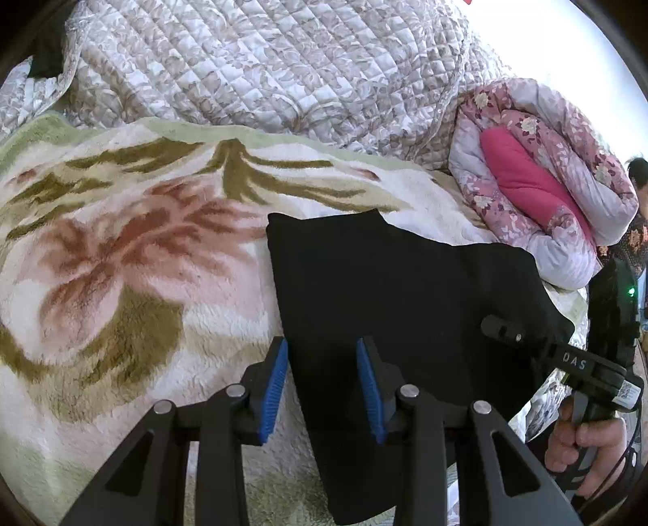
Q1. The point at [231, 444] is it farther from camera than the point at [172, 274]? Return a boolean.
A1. False

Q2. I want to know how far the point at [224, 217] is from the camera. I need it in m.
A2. 0.198m

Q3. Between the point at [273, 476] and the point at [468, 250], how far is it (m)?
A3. 0.290m

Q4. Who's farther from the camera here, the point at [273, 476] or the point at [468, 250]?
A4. The point at [468, 250]

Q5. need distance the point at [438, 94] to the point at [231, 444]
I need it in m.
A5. 0.635m

